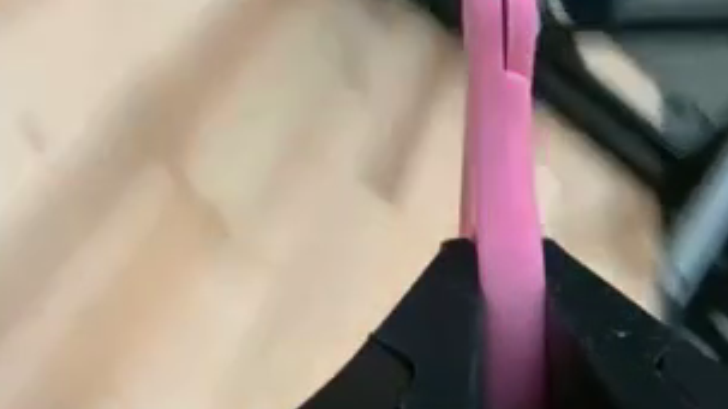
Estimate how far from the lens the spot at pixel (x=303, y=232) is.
The spot at pixel (x=303, y=232) has a depth from the camera of 45.6 cm.
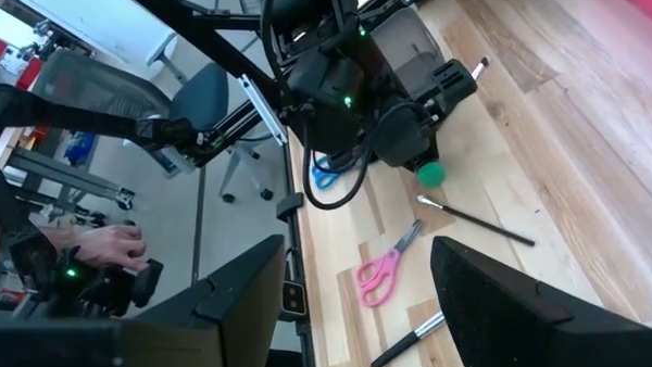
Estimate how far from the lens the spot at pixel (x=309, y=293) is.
The spot at pixel (x=309, y=293) has a depth from the camera of 50.3 cm.
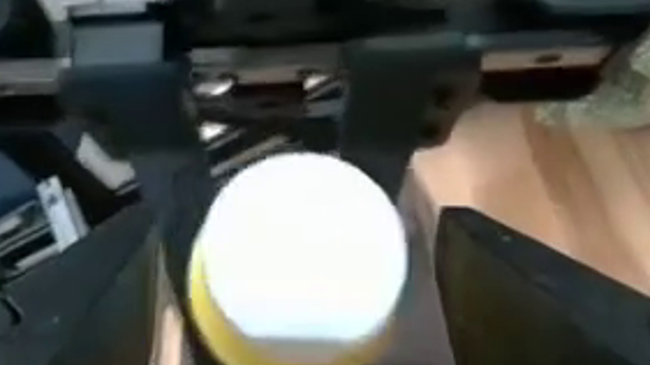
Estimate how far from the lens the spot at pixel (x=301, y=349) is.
The spot at pixel (x=301, y=349) has a depth from the camera of 9.3 cm.
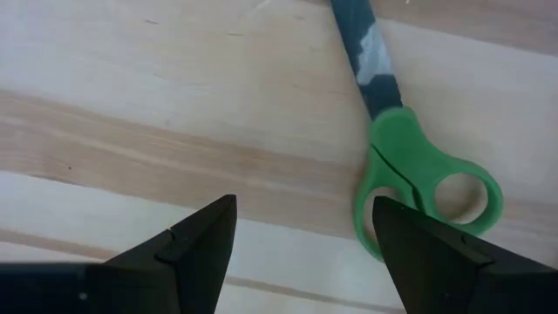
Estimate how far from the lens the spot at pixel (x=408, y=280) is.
The spot at pixel (x=408, y=280) has a depth from the camera of 8.3 cm.
